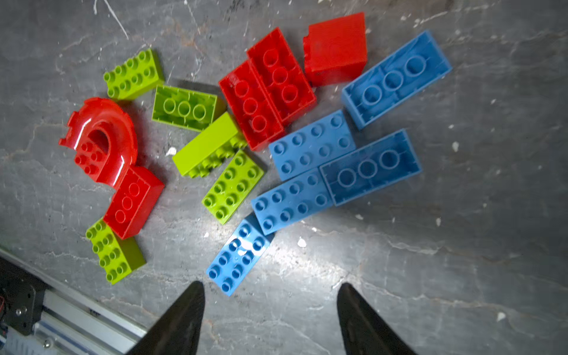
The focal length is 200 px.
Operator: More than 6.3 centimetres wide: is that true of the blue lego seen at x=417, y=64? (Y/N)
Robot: N
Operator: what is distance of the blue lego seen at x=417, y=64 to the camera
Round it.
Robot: 14 centimetres
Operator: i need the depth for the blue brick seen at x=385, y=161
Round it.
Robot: 15 centimetres
